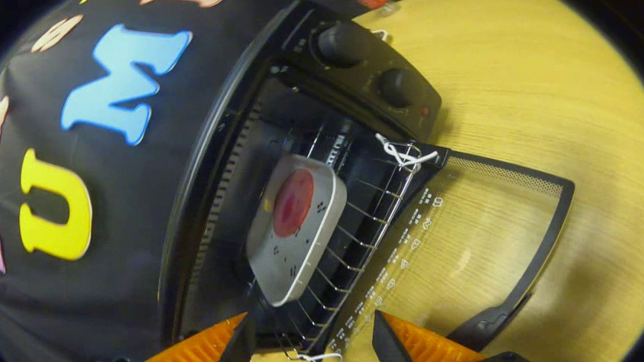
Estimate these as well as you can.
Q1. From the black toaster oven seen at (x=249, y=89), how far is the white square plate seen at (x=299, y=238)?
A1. ~131 millimetres.

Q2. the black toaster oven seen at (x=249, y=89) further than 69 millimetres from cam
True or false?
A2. True.

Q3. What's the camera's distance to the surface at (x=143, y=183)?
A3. ~531 millimetres.

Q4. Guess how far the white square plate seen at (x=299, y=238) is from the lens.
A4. ~193 millimetres.

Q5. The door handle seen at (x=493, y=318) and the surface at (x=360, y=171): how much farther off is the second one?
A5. ~167 millimetres.

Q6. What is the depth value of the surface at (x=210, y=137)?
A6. ~137 millimetres.

